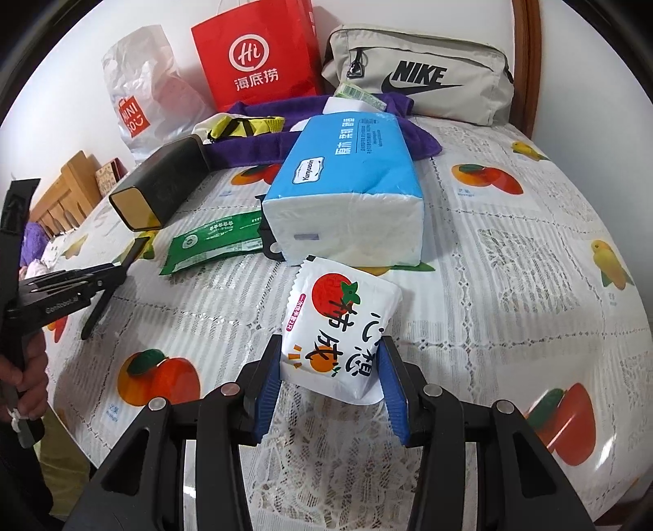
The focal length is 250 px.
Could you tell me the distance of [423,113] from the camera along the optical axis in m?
0.350

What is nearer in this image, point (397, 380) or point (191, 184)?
point (397, 380)

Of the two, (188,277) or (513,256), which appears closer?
(513,256)

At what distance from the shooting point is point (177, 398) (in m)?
0.117

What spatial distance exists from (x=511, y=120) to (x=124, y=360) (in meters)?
0.828

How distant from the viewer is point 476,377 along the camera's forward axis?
0.348ft

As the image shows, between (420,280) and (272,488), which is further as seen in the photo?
(420,280)

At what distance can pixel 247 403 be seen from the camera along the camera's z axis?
71 mm

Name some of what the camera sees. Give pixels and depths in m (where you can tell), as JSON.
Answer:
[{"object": "strap", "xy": [273, 246]}, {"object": "white soft tissue packet", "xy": [338, 311], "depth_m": 0.112}]

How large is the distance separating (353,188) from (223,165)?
0.818 feet

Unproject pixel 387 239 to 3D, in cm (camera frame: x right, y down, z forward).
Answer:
(3.2, -2.2, 14.1)

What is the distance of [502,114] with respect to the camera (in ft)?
1.099

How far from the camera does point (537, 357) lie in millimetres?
103

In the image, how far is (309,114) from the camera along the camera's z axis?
14.90 inches

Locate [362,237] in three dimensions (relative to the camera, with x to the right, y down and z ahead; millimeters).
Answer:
(17, -23, 141)

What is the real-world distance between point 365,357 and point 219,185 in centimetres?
26.2

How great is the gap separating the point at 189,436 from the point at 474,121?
20.47 inches

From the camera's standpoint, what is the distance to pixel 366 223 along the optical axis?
0.133 meters
